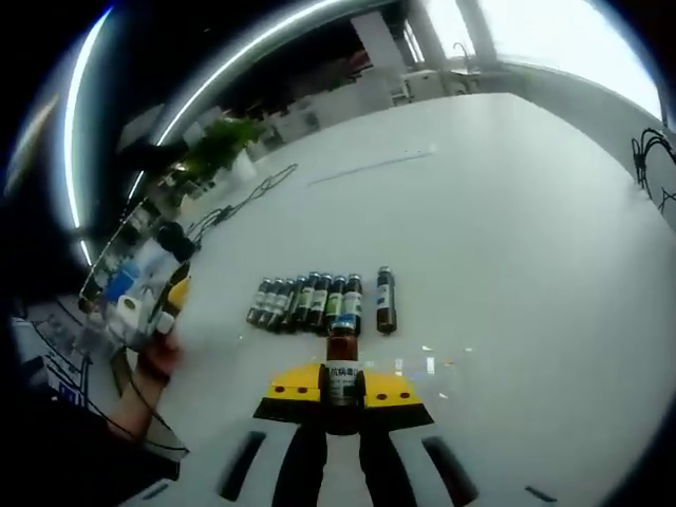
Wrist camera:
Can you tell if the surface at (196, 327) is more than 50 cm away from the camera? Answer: no
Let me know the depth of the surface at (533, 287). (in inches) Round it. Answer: From where the picture was taken, the surface at (533, 287) is about 6 in away.
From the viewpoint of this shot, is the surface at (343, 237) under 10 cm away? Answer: no
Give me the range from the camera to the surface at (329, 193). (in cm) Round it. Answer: The z-distance from the camera to the surface at (329, 193) is 43 cm.
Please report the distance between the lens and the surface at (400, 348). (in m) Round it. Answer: The range from the camera to the surface at (400, 348) is 0.18 m.
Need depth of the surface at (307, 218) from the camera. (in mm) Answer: The camera is separated from the surface at (307, 218) by 400 mm.
